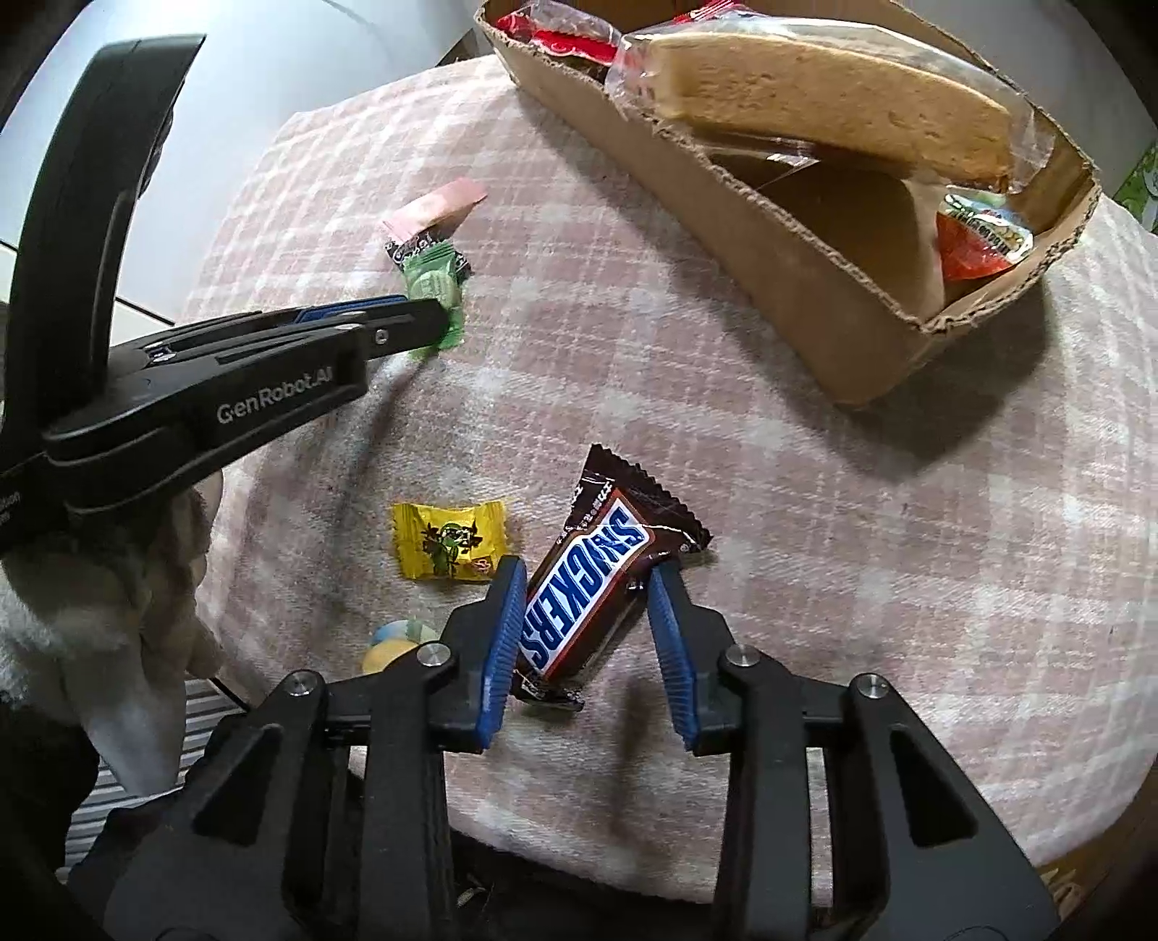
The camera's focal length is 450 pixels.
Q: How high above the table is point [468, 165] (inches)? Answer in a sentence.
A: Point [468, 165] is 0.0 inches above the table.
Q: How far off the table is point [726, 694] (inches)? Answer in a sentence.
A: Point [726, 694] is 2.2 inches above the table.
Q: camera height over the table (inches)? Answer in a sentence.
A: The lens's height over the table is 5.4 inches.
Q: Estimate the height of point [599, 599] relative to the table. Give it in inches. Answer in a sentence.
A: Measured up from the table, point [599, 599] is at 0.6 inches.
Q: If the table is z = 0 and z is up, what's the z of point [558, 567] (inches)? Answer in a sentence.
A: Measured up from the table, point [558, 567] is at 0.6 inches.
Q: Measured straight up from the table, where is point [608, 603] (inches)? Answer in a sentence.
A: Relative to the table, the height of point [608, 603] is 0.6 inches.
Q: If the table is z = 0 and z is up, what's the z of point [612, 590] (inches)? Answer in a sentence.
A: Measured up from the table, point [612, 590] is at 0.6 inches.
